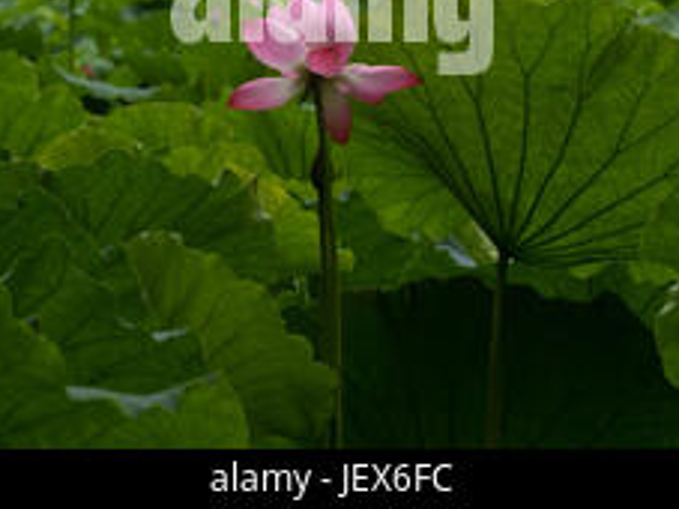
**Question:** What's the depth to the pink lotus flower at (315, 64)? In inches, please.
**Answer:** 141.9 in

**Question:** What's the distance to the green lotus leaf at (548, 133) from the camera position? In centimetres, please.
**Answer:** 371.8 cm

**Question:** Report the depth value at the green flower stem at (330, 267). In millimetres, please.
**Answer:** 3510 mm

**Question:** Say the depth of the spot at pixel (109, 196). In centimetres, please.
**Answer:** 372.7 cm

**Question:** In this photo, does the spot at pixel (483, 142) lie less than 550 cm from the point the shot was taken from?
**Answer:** Yes

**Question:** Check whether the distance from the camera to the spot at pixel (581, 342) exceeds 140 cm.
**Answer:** Yes

